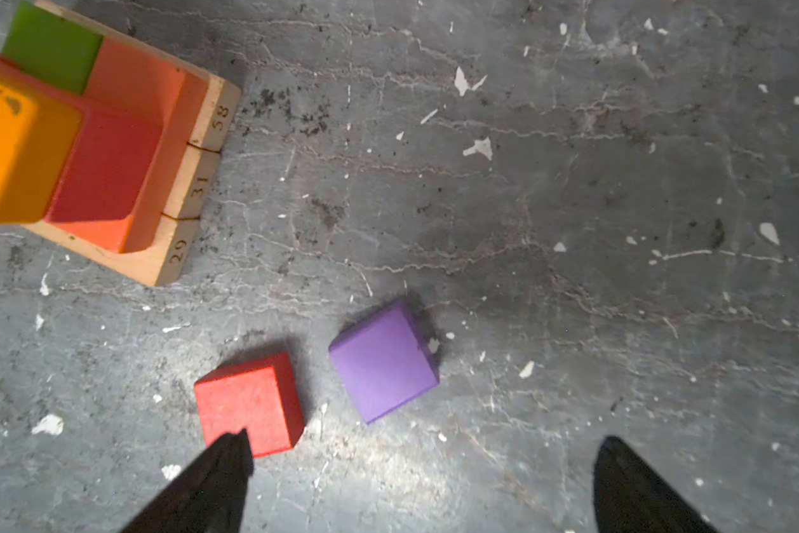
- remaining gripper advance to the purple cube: 2.0 inches
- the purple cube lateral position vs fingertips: 0.4 inches to the left
